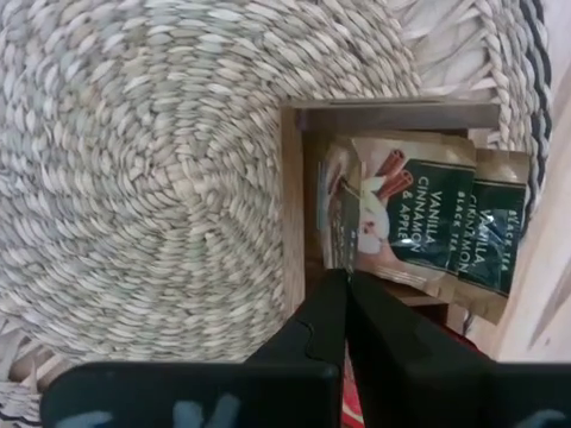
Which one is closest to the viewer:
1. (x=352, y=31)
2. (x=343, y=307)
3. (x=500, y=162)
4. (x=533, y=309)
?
(x=343, y=307)

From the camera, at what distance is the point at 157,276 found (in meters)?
0.207

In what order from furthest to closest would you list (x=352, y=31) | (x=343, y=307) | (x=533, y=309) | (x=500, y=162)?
(x=533, y=309) → (x=352, y=31) → (x=500, y=162) → (x=343, y=307)

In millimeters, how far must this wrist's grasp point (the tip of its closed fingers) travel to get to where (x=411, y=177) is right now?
46

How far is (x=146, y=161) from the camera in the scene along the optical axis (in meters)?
0.188

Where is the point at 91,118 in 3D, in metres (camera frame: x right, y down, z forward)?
(-0.089, -0.044, 0.182)

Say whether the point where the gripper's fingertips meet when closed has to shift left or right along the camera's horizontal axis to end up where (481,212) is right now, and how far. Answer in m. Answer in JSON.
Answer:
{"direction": "right", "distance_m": 0.051}

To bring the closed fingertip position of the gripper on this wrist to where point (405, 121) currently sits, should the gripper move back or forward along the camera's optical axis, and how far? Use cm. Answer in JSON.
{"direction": "forward", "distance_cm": 2.1}

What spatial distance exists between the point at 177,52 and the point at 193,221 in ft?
0.261

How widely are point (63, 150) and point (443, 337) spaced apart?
0.186 m

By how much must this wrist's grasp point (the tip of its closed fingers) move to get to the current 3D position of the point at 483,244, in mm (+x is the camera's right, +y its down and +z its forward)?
(52, -9, 22)

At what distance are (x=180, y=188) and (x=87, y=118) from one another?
0.052 metres

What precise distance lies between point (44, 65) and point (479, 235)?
0.194 metres

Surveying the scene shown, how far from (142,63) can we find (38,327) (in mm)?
152

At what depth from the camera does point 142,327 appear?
217 millimetres

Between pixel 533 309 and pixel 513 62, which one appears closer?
pixel 513 62

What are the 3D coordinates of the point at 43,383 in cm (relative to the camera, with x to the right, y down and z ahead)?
(-13.9, 9.8, 22.7)

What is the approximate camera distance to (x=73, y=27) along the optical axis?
0.171 meters

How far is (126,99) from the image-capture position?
18.0 cm

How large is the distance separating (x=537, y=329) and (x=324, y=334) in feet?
0.760

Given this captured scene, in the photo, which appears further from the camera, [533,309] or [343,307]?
[533,309]

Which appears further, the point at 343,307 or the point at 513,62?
the point at 513,62

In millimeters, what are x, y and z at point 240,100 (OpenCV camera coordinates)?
(-20, -53, 181)

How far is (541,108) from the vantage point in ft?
0.615

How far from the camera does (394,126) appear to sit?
130 mm

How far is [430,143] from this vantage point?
0.128m

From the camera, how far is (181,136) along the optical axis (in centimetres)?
18.5
